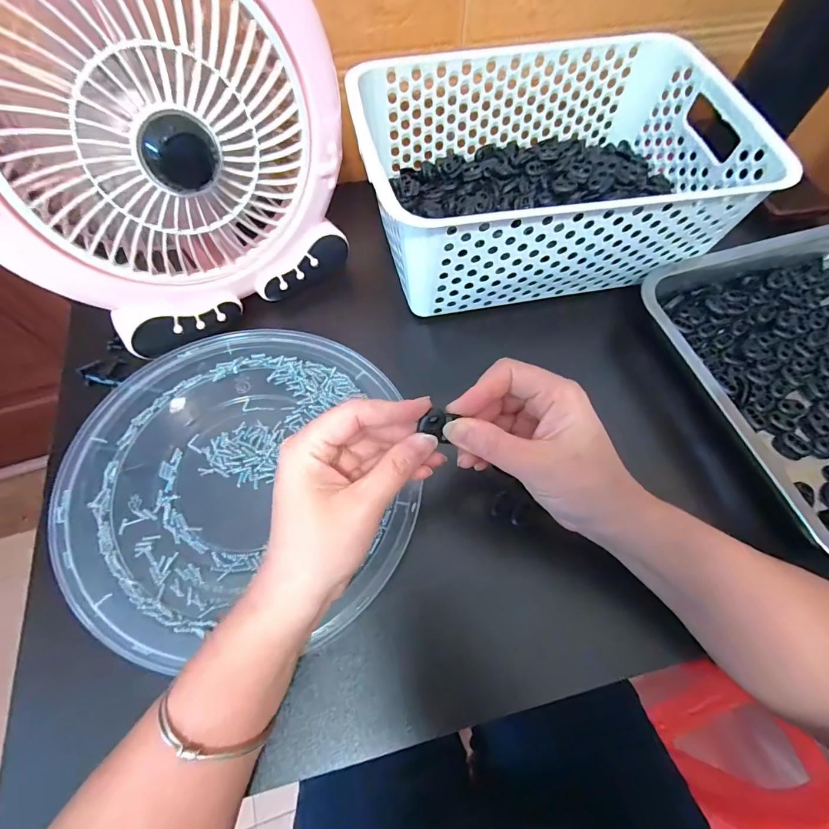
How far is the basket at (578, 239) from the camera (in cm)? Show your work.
Endpoints: (382, 225), (798, 158)
Physical size ≈ 38.5 cm
Size in pixels = √((798 - 382)² + (225 - 158)²) = 421 px
Focal length ≈ 420 px
Distance from the camera = focal length · physical size / size in pixels = 420 · 38.5 / 421 = 38.4 cm
